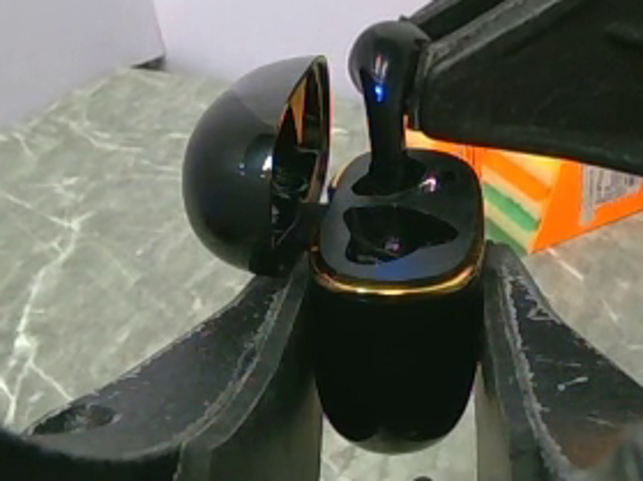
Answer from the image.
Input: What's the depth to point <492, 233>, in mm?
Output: 611 millimeters
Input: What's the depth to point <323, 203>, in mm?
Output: 131 millimeters
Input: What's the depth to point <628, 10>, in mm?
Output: 143 millimeters
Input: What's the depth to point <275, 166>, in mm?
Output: 111 millimeters
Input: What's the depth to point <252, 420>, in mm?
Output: 81 millimeters
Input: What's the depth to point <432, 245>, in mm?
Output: 123 millimeters
